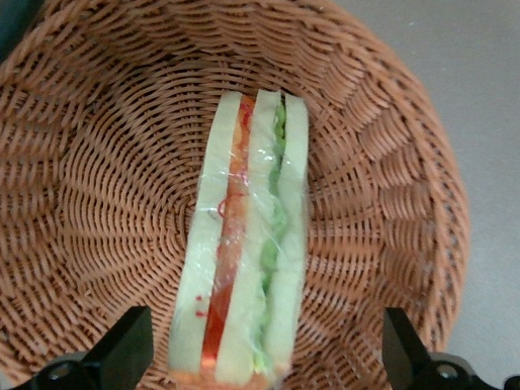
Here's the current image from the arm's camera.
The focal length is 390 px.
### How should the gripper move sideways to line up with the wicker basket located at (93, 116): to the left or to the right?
left

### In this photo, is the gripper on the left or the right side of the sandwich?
right

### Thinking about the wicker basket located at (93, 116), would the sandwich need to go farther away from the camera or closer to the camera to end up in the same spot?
farther

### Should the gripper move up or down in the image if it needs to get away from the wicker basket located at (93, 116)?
down

